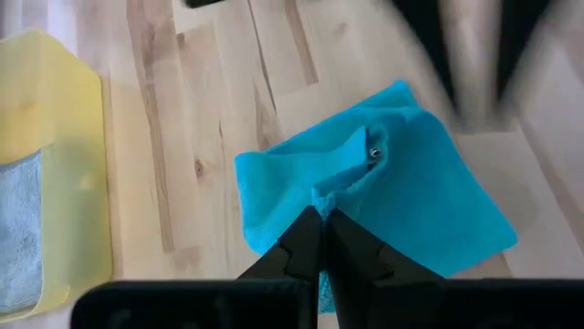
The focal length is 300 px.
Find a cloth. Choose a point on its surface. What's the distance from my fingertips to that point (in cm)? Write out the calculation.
Where the fingertips would meet: at (321, 219), depth ≈ 11.0 cm
Cloth: at (21, 270), depth ≈ 27.5 cm
Forward = object depth - fingertip depth = 27.5 - 11.0 = 16.5 cm
Right of the fingertips ≈ -26.7 cm
Down from the fingertips ≈ 7.7 cm
Straight-line distance = √(forward² + right² + down²) = √(16.5² + (-26.7)² + 7.7²) = 32.3 cm
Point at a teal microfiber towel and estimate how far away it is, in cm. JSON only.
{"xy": [434, 200], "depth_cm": 20.8}
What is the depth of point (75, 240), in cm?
24.3
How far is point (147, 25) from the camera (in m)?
0.328
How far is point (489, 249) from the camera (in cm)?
19.3
